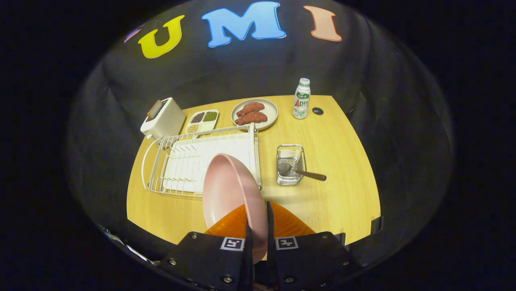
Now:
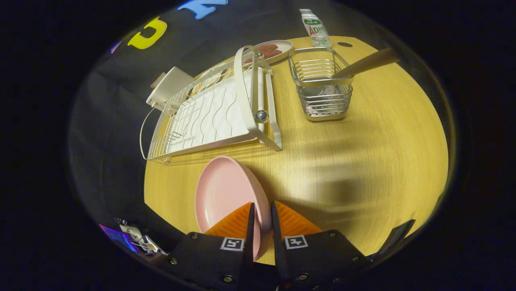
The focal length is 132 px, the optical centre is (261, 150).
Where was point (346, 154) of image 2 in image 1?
[296, 203]
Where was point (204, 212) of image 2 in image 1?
hidden
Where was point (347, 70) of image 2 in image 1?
[303, 172]
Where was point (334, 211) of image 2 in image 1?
hidden
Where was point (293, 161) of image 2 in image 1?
hidden
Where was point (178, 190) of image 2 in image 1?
[181, 218]
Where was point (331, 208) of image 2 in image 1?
hidden
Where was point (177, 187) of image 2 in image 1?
[179, 216]
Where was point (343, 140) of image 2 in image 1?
[295, 196]
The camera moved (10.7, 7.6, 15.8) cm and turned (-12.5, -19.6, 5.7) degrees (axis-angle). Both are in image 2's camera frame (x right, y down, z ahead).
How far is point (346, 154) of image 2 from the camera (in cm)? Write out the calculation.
Same point in image 1: (296, 203)
Lens distortion: too large to triangulate
Depth ≈ 15.4 cm
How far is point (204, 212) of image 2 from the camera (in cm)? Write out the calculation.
Same point in image 1: hidden, so can't triangulate
Depth ≈ 20.6 cm
